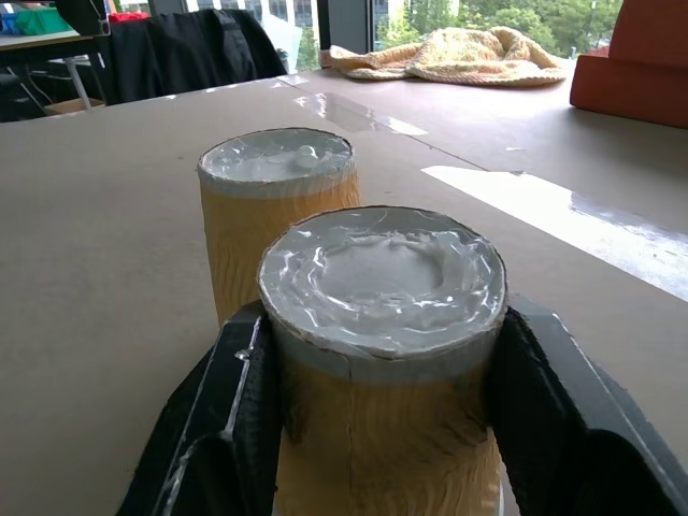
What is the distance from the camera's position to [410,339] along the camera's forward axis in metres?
0.07

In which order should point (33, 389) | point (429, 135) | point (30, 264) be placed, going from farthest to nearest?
1. point (429, 135)
2. point (30, 264)
3. point (33, 389)

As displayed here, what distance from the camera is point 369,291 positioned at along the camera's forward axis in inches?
3.18

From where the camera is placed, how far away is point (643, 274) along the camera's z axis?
214 mm

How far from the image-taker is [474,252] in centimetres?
8.8

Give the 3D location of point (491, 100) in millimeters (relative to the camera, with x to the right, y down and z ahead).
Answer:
(187, -190, 514)

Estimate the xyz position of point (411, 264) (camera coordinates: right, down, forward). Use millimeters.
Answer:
(15, 2, 88)

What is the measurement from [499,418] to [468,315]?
0.02m

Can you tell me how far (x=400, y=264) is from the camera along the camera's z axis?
88mm

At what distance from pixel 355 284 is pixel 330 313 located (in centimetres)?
1.1

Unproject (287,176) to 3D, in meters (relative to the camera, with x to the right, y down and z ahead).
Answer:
(-0.016, -0.025, 0.132)

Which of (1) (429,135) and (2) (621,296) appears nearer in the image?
(2) (621,296)

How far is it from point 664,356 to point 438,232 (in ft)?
0.45

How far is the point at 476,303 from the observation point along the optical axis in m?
0.08

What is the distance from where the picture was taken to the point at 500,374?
76mm

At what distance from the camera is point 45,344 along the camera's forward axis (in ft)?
0.67

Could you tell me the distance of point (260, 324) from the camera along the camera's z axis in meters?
0.08

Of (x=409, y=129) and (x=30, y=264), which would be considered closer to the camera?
(x=30, y=264)

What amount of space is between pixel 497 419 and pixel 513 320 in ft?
0.06

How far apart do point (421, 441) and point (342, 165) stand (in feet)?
0.29

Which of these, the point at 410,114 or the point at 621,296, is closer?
the point at 621,296

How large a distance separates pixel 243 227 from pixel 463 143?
305mm

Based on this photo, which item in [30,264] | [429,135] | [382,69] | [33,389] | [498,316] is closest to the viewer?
[498,316]
